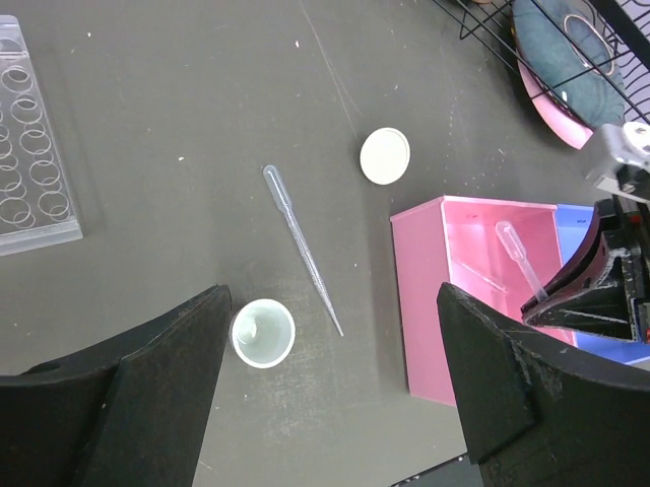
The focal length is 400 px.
Operator: To bring the pipette at (x=271, y=175) to the pink tray at (x=445, y=238), should the robot move it toward the left or the right side of the image?
(1) right
(2) left
Robot: (1)
Operator: gripper goes 240 mm forward, fingertips past the pink tray at (x=445, y=238)?
(1) Yes
(2) No
Robot: (1)
Operator: If the gripper travels 100 mm the way it's pointing, do its fingertips stop short of the point level with the pipette at (x=271, y=175)?
(1) No
(2) Yes
Robot: (2)
